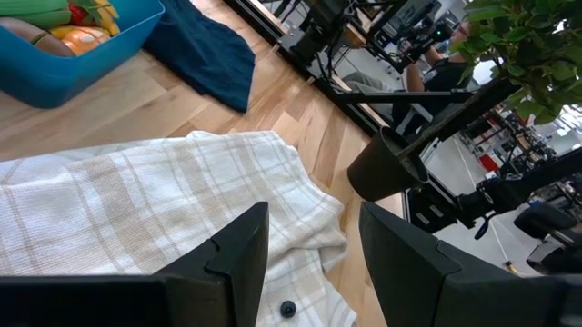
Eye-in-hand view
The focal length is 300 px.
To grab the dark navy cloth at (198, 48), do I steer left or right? left
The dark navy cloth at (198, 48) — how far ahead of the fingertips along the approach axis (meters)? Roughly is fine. 0.37m
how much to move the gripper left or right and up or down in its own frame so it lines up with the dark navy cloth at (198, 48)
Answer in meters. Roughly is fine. left by 0.15m, up by 0.07m
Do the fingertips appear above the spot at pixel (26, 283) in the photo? yes
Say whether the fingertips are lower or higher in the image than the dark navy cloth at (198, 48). lower
